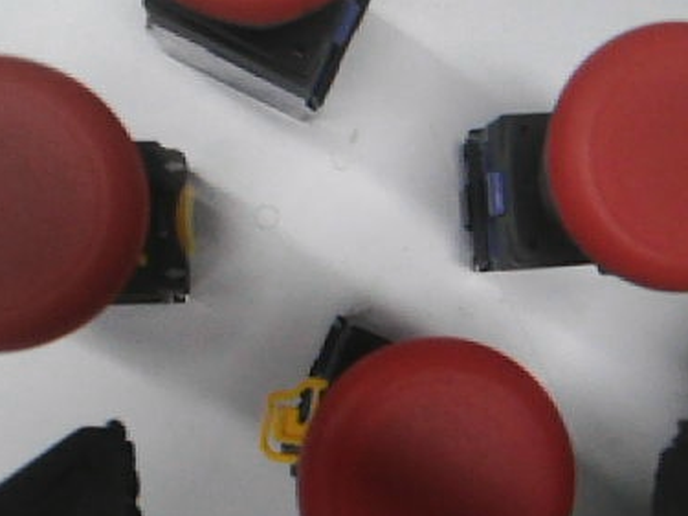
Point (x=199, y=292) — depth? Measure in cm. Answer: 19.5 cm
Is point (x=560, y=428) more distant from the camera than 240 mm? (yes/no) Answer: no
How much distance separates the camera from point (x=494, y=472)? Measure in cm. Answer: 12.1 cm
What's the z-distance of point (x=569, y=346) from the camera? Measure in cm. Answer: 19.9 cm
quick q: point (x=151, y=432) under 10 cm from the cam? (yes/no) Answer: no
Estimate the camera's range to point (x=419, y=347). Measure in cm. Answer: 12.4 cm
